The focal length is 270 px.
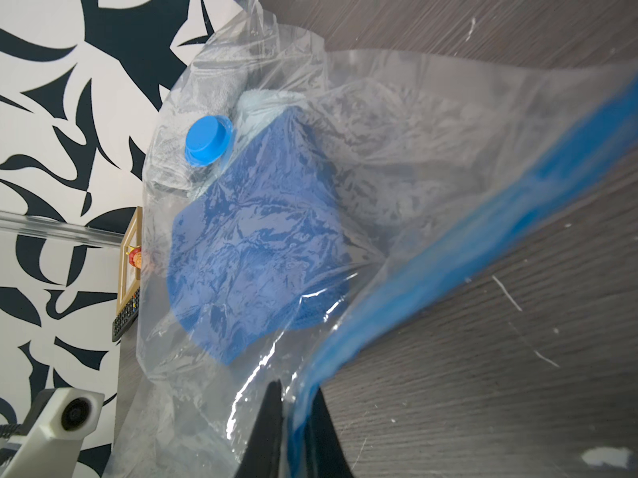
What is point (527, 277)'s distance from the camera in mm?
124

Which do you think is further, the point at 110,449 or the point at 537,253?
the point at 110,449

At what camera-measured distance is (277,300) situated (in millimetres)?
167

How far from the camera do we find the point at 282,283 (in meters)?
0.167

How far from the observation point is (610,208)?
0.367 feet

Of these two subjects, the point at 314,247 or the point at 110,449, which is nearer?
the point at 314,247

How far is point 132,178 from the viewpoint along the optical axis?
1.953 ft

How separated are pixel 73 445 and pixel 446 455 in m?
0.257

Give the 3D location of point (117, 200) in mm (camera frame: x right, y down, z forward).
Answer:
(-510, -90, 633)

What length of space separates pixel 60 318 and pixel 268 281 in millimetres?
726

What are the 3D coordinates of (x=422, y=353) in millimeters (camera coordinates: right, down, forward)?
(55, 57, 148)

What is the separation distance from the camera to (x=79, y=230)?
26.16 inches

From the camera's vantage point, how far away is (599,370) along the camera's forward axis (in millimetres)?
106

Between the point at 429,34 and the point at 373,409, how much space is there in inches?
8.64

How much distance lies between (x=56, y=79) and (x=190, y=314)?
492mm

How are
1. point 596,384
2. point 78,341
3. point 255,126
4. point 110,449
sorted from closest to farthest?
point 596,384
point 255,126
point 110,449
point 78,341

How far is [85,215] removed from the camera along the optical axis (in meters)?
0.642

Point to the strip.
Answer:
(507, 207)
